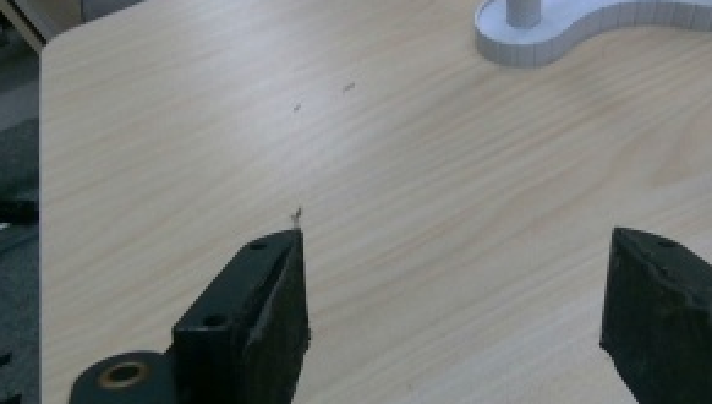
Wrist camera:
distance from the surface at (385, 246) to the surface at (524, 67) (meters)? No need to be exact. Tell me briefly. Around 0.14 metres.
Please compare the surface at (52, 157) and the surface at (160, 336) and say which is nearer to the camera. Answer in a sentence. The surface at (160, 336) is closer to the camera.
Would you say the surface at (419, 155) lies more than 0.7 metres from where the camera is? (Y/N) N.
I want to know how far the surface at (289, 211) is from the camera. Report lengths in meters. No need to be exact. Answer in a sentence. The depth is 0.28 metres.
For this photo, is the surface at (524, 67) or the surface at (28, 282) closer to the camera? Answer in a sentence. The surface at (524, 67) is the nearer one.
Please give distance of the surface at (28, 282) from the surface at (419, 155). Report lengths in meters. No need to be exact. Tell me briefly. Roughly 1.21 metres in a straight line.
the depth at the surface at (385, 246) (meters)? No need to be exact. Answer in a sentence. The surface at (385, 246) sits about 0.25 metres away.
